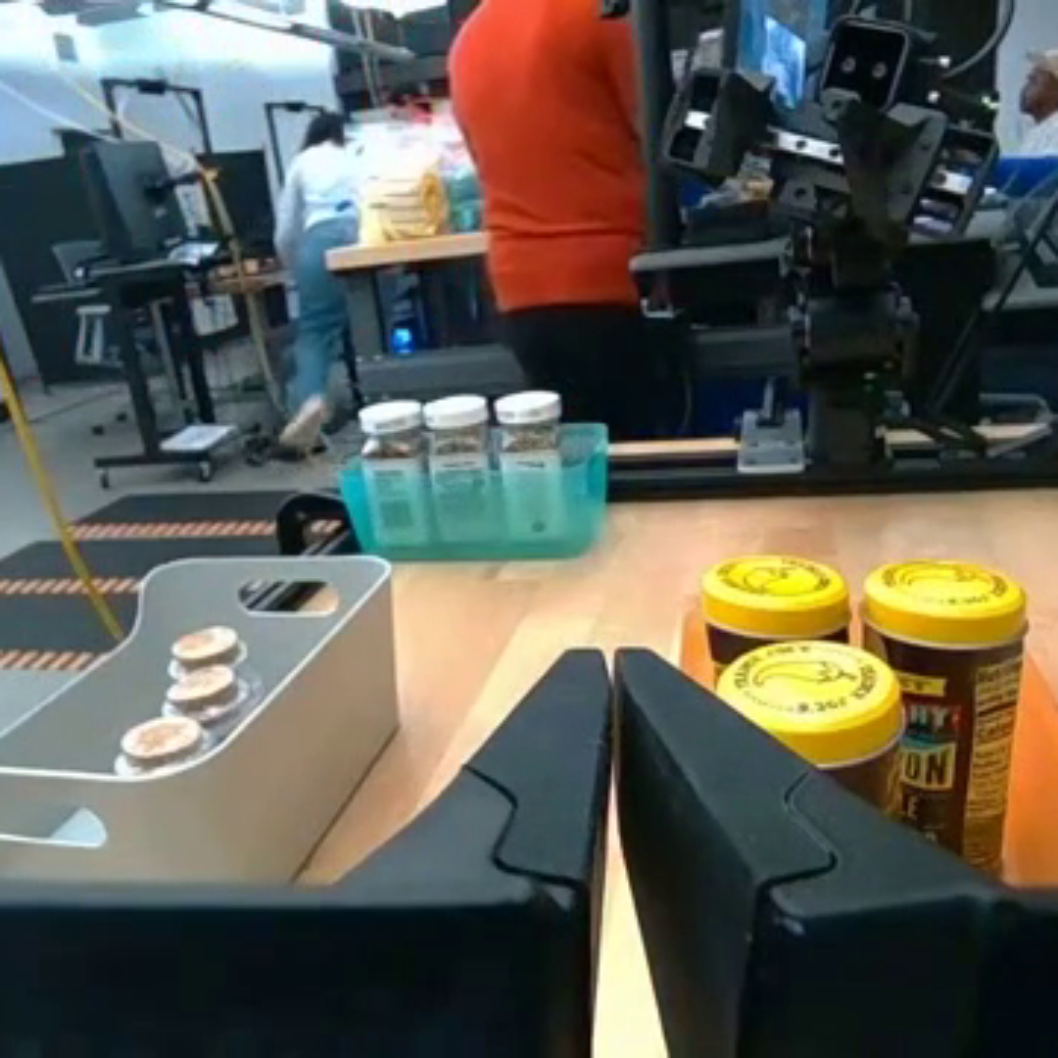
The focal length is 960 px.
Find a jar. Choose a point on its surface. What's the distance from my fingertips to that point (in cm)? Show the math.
Where the fingertips would meet: pixel (604, 704), depth ≈ 11.0 cm
Jar: pixel (812, 689), depth ≈ 25.4 cm
Forward = object depth - fingertip depth = 25.4 - 11.0 = 14.4 cm
Right of the fingertips ≈ 6.9 cm
Down from the fingertips ≈ 2.1 cm
Distance = sqrt(forward^2 + right^2 + down^2) = sqrt(14.4^2 + 6.9^2 + 2.1^2) = 16.1 cm
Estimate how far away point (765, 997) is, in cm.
6.1
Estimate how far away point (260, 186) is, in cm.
474.2
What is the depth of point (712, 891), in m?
0.07
